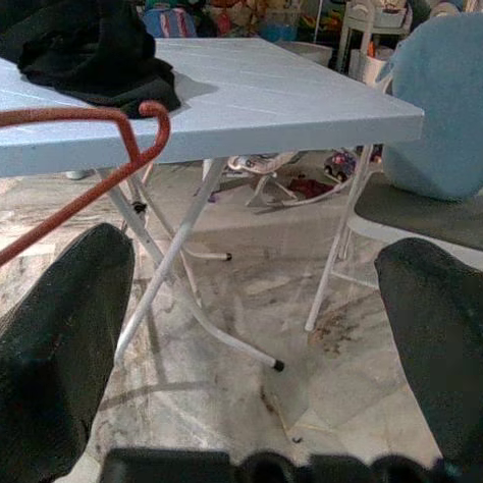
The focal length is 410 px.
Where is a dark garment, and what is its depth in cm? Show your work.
Position in the image: (83, 48)
Endpoints: (20, 22), (172, 74)
Span in the image = sqrt((172 - 20)**2 + (74 - 22)**2) = 161 px
Real span ~ 23.6 cm
Depth = focal length * real span / span in the image = 410 * 23.6 / 161 = 60.1 cm
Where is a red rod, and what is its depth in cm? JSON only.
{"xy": [6, 255], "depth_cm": 22.7}
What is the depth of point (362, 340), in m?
1.153
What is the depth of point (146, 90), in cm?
54.1
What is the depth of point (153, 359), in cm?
107.2
